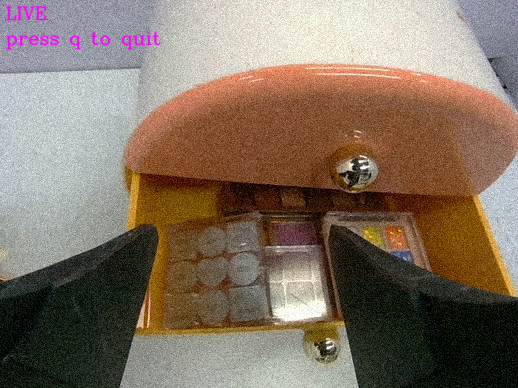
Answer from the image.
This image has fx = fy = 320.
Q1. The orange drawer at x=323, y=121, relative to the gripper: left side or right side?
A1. right

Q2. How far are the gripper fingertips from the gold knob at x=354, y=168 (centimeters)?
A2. 6.0 cm

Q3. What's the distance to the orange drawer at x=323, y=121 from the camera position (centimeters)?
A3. 13.4 cm

